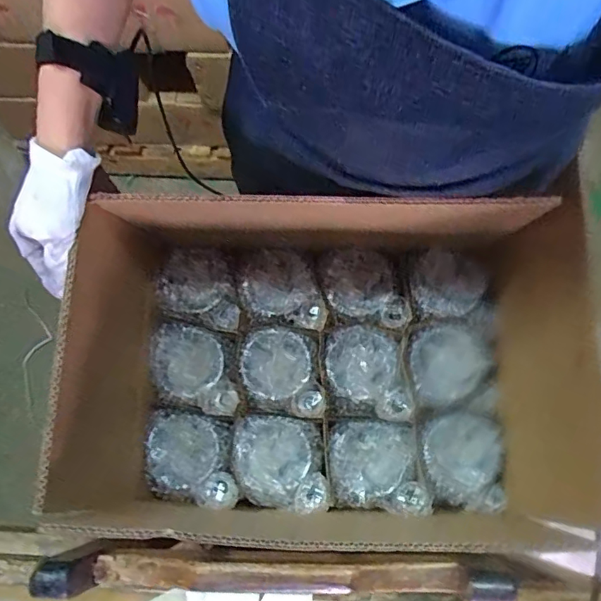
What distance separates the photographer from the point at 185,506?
0.59m

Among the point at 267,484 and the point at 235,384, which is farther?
the point at 235,384

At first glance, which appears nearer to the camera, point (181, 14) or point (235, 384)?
point (235, 384)

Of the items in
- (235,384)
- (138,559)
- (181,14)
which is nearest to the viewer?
(138,559)

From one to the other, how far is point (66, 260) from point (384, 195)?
30.0 cm

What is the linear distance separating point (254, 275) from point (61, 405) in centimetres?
31.3

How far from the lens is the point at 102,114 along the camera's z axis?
49.3 cm

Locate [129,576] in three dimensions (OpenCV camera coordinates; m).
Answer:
(-0.133, 0.215, 0.366)

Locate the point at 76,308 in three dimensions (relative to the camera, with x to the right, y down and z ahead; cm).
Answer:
(-20.7, 1.0, 46.9)

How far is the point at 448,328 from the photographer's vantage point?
2.079ft

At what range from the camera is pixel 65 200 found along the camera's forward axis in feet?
1.49

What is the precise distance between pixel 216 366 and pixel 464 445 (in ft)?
1.09

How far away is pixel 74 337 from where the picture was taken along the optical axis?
456mm

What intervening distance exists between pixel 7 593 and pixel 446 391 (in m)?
0.51

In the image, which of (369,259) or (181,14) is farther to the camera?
(181,14)

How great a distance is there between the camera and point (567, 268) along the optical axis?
49.7 cm

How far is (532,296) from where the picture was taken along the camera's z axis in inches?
21.63

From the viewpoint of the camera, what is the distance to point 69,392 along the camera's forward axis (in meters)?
0.45

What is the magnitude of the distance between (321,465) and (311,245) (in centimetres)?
29.5

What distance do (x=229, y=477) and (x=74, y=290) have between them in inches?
10.95

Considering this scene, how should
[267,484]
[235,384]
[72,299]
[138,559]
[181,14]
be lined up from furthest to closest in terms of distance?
1. [181,14]
2. [235,384]
3. [267,484]
4. [72,299]
5. [138,559]

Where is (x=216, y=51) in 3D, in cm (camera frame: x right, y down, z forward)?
(-19.4, -57.0, 123.9)

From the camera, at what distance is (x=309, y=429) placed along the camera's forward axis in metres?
0.60
